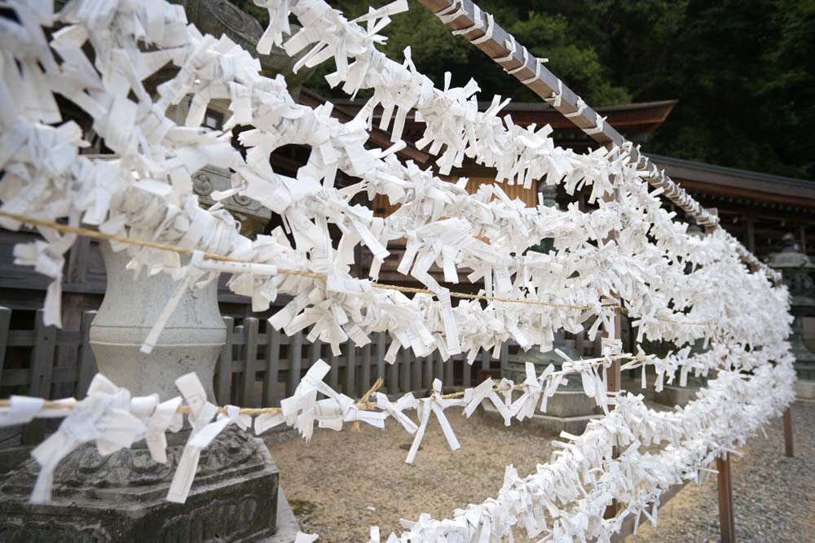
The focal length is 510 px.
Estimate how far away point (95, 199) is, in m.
0.660
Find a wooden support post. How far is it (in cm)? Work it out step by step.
Position in the image: (615, 365)
Opposite edges: (609, 147), (615, 538)
Apparent span = √((615 − 609)² + (538 − 147)²) = 391 px
Real span ≈ 127.4 cm
Depth = focal length × real span ÷ apparent span = 510 × 127.4 ÷ 391 = 166.2 cm
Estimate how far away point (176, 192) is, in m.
0.723
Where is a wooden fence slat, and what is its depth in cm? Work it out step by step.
Position in the image: (40, 376)
Opposite edges: (33, 443), (43, 311)
Apparent span = √((43 − 33)² + (443 − 311)²) = 132 px
Real span ≈ 65.4 cm
Depth = focal length × real span ÷ apparent span = 510 × 65.4 ÷ 132 = 252.7 cm
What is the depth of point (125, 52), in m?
0.677
